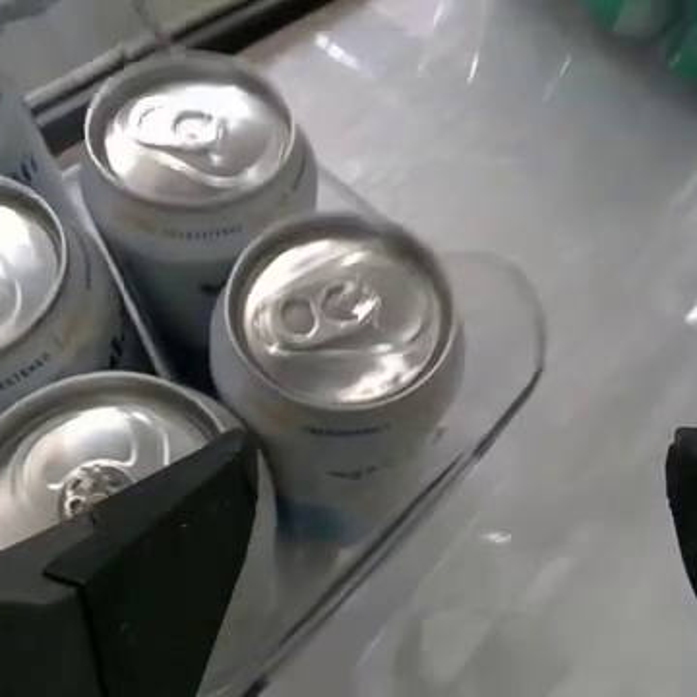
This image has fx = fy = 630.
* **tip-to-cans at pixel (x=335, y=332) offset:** left 2.7 cm, up 1.0 cm and forward 4.5 cm
